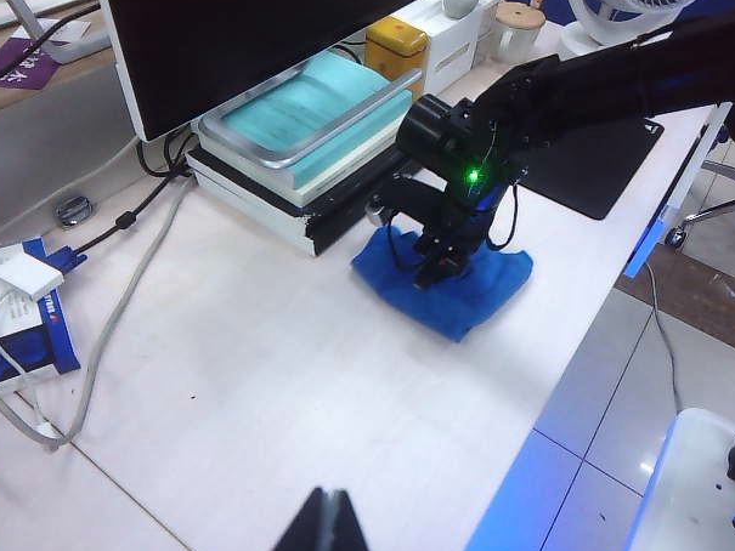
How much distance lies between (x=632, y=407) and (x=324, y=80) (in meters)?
1.19

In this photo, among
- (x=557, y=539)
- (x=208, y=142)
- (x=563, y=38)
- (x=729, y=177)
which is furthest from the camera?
(x=729, y=177)

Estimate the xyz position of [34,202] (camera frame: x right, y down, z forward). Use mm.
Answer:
(-390, -86, 663)

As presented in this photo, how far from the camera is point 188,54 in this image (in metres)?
0.52

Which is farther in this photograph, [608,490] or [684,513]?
[608,490]

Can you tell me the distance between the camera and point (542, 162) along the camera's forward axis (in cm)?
85.9

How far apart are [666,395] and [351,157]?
121.9 centimetres

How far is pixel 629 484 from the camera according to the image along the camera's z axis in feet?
4.29

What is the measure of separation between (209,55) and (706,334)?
1631 millimetres

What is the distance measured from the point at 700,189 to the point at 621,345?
891mm

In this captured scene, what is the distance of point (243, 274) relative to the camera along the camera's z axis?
0.67 meters

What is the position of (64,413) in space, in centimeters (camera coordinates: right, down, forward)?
(-28.9, 13.2, 53.9)

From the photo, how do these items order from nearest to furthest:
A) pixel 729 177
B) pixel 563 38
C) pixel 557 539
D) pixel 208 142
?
pixel 208 142 < pixel 563 38 < pixel 557 539 < pixel 729 177

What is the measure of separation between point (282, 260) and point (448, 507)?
0.35 metres

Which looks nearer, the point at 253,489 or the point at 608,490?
the point at 253,489

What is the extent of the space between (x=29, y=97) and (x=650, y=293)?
5.563ft

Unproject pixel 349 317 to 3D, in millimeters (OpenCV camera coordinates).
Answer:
(-21, 48, 635)

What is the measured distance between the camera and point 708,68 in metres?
0.34

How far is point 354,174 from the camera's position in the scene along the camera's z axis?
2.395 ft

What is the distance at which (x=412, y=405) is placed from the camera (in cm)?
56.5

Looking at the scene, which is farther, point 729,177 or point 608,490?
point 729,177

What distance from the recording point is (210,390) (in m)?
0.56

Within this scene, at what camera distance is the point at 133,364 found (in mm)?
578
